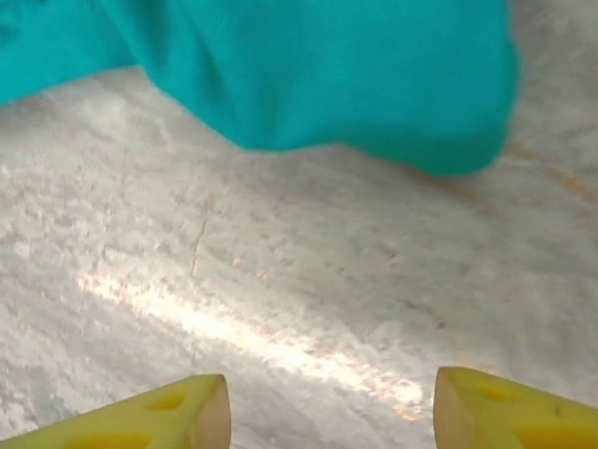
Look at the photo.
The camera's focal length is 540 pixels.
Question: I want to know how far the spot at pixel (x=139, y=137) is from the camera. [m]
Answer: 0.147

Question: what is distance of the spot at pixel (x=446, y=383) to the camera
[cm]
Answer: 8.6

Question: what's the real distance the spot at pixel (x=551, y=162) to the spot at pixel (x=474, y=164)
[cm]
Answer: 1.9

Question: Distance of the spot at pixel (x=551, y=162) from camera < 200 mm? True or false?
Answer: True

